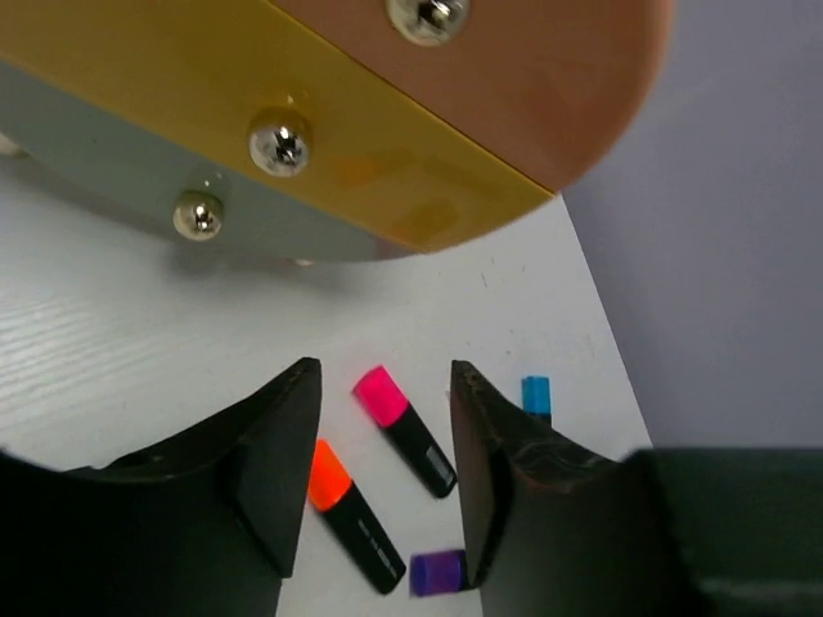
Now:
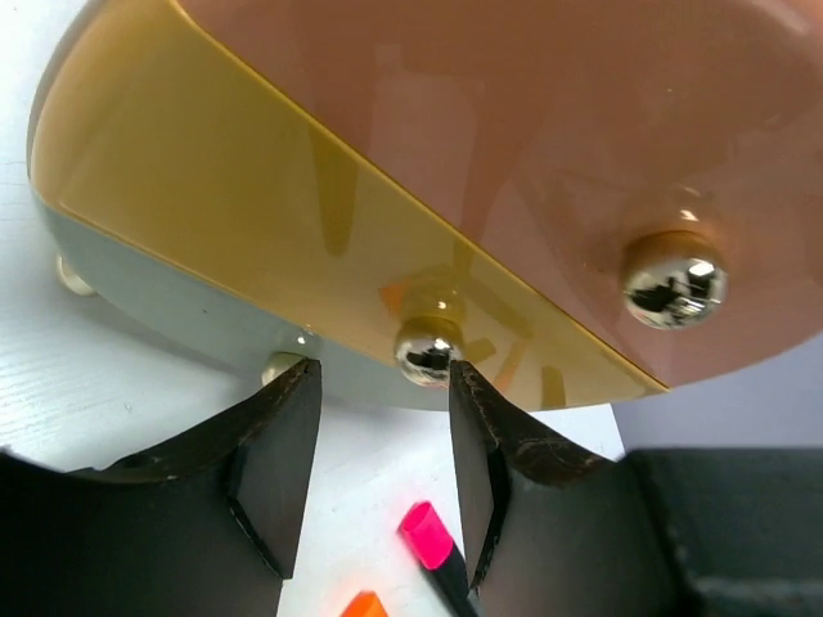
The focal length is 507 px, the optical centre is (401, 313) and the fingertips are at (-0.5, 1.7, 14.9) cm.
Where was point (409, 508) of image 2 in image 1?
[363, 372]
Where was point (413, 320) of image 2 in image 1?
[257, 115]
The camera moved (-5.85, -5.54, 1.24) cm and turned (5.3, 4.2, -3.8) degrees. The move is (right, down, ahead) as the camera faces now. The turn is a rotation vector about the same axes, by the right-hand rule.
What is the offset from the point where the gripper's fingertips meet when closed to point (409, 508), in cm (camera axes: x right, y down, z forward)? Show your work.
Same point in image 1: (363, 372)
Lens distortion: small
With the camera's turn undone = (363, 372) rotated by (-5.3, -4.2, 3.8) degrees = (319, 417)
Disparity in y = 417 − 508 = -91 px
Pixels from centre = 417 − 313 = 104 px
Depth = (focal length × move down − pixels from centre × move ahead) / disparity = (507 × (-5.54) − 104 × 1.24) / (-91) = (-2808.78 − 128.96) / (-91) = -2937.74 / (-91) = 32.3 cm
Right of the camera = (x − centre x) × depth / focal length = (409 − 401) × 32.3 / 507 = 0.5 cm
Down from the camera = (y − centre y) × depth / focal length = (508 − 313) × 32.3 / 507 = 12.4 cm
Offset = (right, down, depth) − fingertips = (0.5, 12.4, 32.3) − (-0.5, 1.7, 14.9) = (1.0, 10.7, 17.4) cm
Would the fingertips close on that exact spot? no
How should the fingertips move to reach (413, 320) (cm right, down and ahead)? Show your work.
Same point in image 1: (257, 115)
Lens distortion: small
With the camera's turn undone = (257, 115) rotated by (-5.3, -4.2, 3.8) degrees = (233, 153)
Disparity in x = 233 − 413 = -180 px
Pixels from centre = 233 − 401 = -168 px
Depth = (focal length × move right − pixels from centre × move ahead) / disparity = (507 × (-5.85) − (-168) × 1.24) / (-180) = (-2965.95 − (-208.32)) / (-180) = -2757.63 / (-180) = 15.3 cm
Right of the camera = (x − centre x) × depth / focal length = (413 − 401) × 15.3 / 507 = 0.4 cm
Down from the camera = (y − centre y) × depth / focal length = (320 − 313) × 15.3 / 507 = 0.2 cm
Offset = (right, down, depth) − fingertips = (0.4, 0.2, 15.3) − (-0.5, 1.7, 14.9) = (0.9, -1.5, 0.4) cm
Would the fingertips close on that exact spot? maybe
